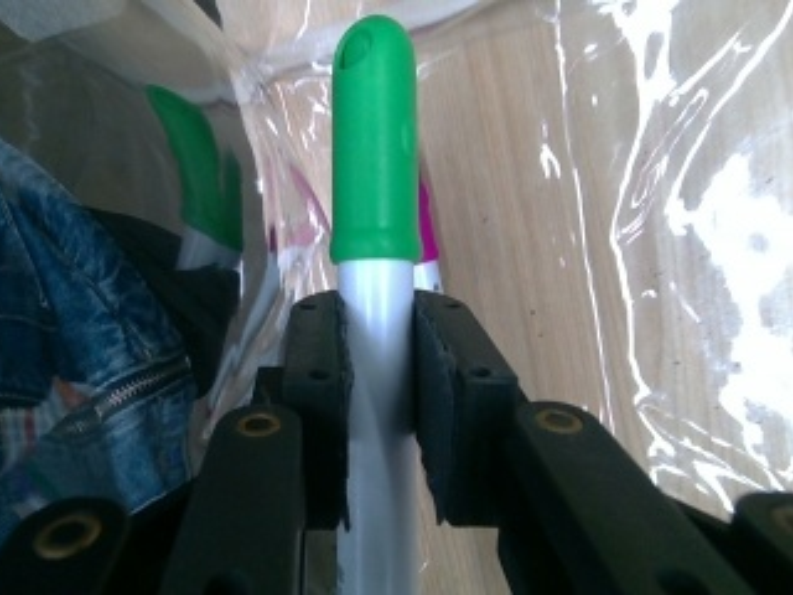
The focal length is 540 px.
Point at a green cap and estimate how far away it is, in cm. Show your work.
Pixel: (375, 68)
Opposite edges: (333, 138), (415, 138)
Size in pixels = 415 - 333 = 82 px
Actual size ≈ 1.7 cm
Distance = focal length × actual size / size in pixels = 540 × 1.7 / 82 = 11.2 cm
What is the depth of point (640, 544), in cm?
5.1
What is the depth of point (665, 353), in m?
0.186
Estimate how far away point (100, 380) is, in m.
0.241
